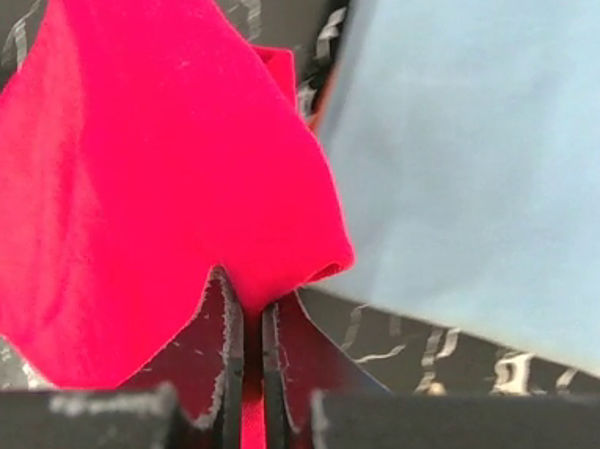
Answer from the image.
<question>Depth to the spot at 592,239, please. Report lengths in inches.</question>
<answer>Estimated at 13.4 in.</answer>
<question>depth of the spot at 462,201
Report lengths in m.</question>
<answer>Looks like 0.320 m.</answer>
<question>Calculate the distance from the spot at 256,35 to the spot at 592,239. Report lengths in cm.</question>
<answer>Looks like 21.8 cm.</answer>
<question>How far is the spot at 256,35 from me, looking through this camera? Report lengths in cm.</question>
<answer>I'd estimate 35.2 cm.</answer>
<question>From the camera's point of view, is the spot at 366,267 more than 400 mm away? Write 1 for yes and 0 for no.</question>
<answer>0</answer>
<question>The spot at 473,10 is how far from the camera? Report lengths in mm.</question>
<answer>It's about 326 mm away.</answer>
